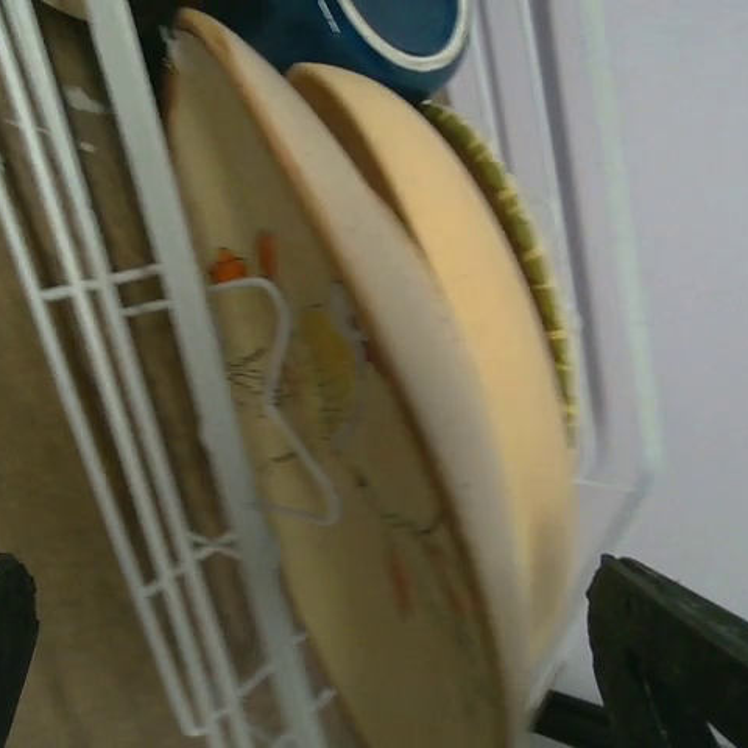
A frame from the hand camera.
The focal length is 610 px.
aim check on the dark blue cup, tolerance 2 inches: Nope.
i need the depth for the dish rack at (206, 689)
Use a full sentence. Looking through the camera, the dish rack is about 10.1 inches away.
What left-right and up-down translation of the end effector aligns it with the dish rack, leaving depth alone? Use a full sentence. Aligning the claw with the dish rack in the tool frame takes 1.7 inches left and 6.3 inches down.
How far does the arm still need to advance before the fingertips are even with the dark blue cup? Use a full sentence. In the pointing direction, the distance still to close between the jaws and the dark blue cup is 6.1 inches.
